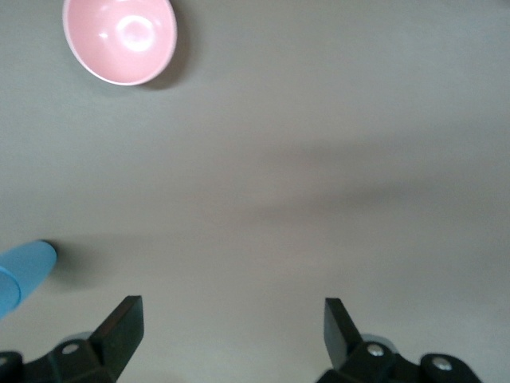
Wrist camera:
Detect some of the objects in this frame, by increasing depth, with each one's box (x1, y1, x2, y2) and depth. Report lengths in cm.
1. pink bowl: [63, 0, 177, 85]; 42.9 cm
2. blue cup: [0, 241, 57, 318]; 43.9 cm

